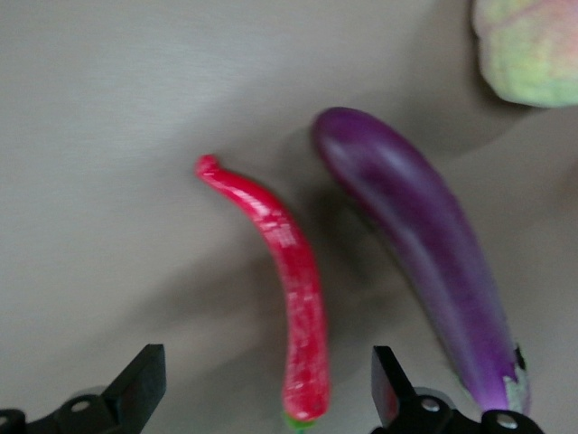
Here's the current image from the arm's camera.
[INFO] the red chili seen at x=305, y=388 relative to gripper (mm; use signs: + is right and down and forward): 18, 31, 23
[INFO] the eggplant seen at x=386, y=175 relative to gripper (mm; use signs: + is right and down and forward): 53, -83, 2
